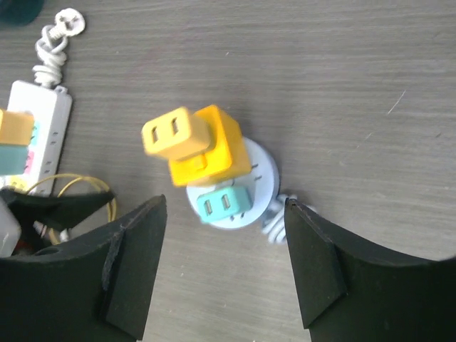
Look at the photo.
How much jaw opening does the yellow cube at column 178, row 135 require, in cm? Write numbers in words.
Five centimetres
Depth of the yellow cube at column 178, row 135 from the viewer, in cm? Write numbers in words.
Twenty centimetres
